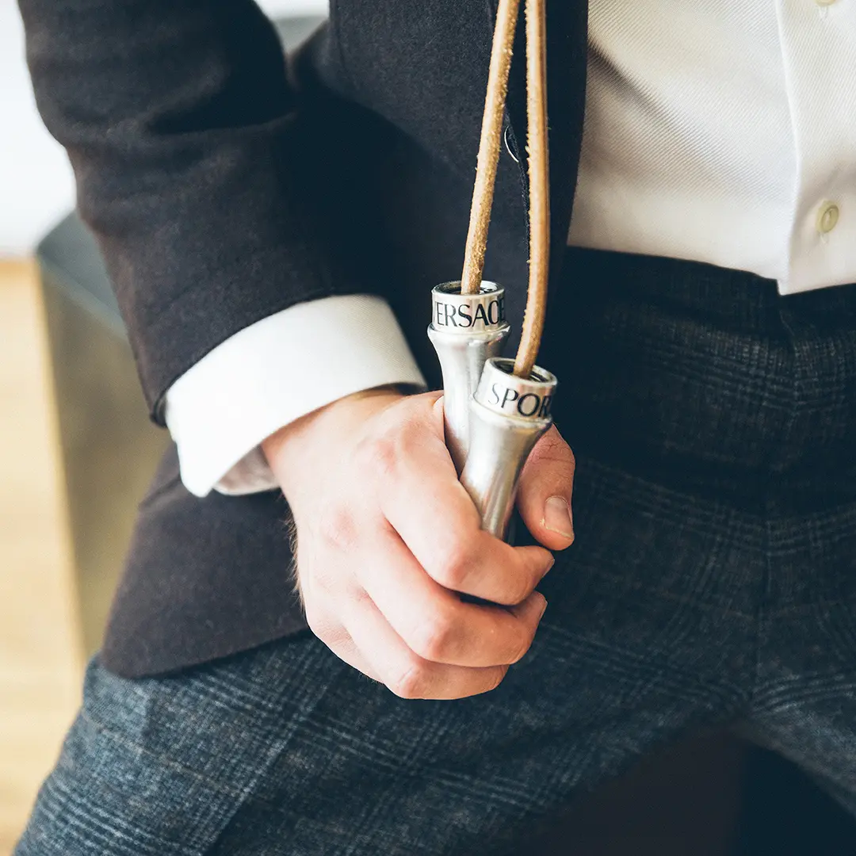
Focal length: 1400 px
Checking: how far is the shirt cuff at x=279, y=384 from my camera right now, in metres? 0.630 m
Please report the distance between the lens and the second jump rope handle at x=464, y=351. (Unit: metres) 0.503 m
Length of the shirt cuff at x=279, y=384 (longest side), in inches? 4.6 in
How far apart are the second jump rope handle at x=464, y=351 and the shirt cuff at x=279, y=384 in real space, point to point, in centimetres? 15.1 cm
